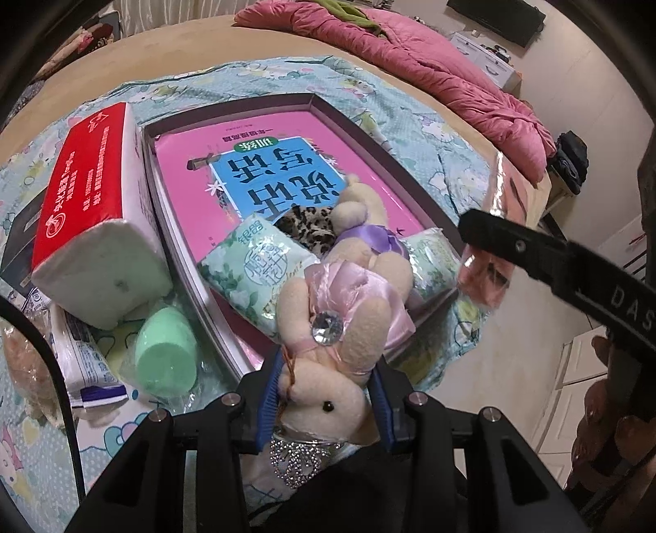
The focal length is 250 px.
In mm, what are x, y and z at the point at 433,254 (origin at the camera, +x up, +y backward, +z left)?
(26, -194, -89)

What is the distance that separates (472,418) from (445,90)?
0.758 meters

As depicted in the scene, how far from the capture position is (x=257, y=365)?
0.145m

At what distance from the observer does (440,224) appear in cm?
23.0

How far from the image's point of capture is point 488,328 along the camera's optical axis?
0.853 metres

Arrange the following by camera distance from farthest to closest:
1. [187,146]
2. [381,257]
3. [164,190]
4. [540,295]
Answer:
1. [540,295]
2. [187,146]
3. [164,190]
4. [381,257]

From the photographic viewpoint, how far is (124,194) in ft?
0.309

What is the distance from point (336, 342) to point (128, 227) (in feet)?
0.372

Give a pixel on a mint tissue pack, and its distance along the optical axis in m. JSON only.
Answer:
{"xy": [254, 275], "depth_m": 0.131}

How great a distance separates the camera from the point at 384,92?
391 millimetres

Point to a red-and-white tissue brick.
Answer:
[94, 209]

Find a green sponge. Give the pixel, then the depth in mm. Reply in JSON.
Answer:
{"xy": [166, 361], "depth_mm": 114}

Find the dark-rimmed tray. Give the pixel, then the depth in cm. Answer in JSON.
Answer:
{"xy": [383, 161], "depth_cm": 25.0}

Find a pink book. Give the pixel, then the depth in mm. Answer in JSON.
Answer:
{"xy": [254, 160], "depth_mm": 222}

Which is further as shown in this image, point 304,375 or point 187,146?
point 187,146

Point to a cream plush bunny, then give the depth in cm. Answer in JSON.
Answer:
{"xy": [340, 349], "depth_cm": 9.9}

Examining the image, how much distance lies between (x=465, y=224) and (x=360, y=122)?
26.7 centimetres

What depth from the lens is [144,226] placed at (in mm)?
111

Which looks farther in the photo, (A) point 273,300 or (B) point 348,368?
(A) point 273,300

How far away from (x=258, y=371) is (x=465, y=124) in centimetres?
70.2

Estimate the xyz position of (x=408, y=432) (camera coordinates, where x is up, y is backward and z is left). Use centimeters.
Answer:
(-4.5, -6.5, -2.5)

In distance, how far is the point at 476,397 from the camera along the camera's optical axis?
72.9 cm

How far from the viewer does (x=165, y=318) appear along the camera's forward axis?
0.123m
